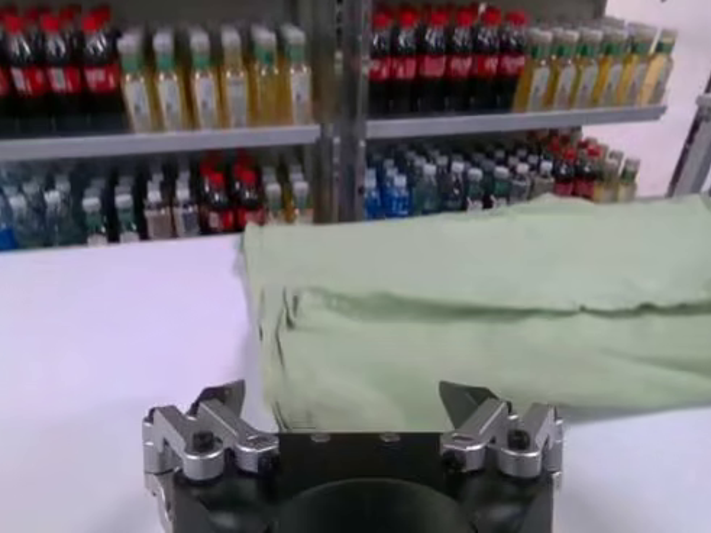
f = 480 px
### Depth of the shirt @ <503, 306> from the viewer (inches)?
In this image, the depth of the shirt @ <503, 306> is roughly 14.9 inches.

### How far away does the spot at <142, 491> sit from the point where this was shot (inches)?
The distance between the lens and the spot at <142, 491> is 9.0 inches.

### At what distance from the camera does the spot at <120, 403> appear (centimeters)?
From the viewpoint of this photo, the spot at <120, 403> is 27.7 centimeters away.

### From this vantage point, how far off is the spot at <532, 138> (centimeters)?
Relative to the camera, the spot at <532, 138> sits at a depth of 155.1 centimeters.

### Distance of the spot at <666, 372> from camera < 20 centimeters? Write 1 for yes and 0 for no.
0

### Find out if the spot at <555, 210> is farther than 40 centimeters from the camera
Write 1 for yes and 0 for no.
1

